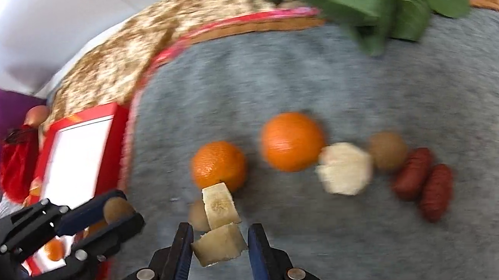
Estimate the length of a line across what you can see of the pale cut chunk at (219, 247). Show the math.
True size: about 1.7 cm
Edges: (212, 229), (224, 261)
Apparent size = sqrt((224 - 212)^2 + (261 - 229)^2) = 34 px
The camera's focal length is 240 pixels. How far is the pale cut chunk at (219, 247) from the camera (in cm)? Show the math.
Depth = focal length * true size / apparent size = 240 * 1.7 / 34 = 12.0 cm
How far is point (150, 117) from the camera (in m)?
0.205
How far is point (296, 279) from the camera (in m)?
0.075
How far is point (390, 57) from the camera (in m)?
0.095
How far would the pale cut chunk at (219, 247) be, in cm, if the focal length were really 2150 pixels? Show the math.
Depth = focal length * true size / apparent size = 2150 * 1.7 / 34 = 107.5 cm
